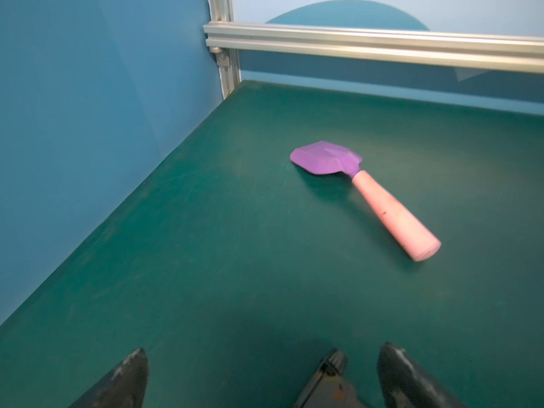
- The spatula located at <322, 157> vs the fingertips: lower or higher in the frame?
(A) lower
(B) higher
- (B) higher
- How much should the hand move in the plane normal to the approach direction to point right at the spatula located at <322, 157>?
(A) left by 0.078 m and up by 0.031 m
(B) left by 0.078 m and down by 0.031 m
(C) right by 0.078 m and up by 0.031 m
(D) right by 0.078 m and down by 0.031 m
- (C) right by 0.078 m and up by 0.031 m
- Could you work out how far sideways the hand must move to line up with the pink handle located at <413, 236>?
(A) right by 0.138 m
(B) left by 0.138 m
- (A) right by 0.138 m
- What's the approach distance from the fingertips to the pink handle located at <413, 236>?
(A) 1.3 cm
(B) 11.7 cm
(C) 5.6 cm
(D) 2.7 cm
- (B) 11.7 cm
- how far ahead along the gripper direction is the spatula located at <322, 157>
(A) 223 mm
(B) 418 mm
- (A) 223 mm
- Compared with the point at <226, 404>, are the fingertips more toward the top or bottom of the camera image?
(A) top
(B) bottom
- (A) top
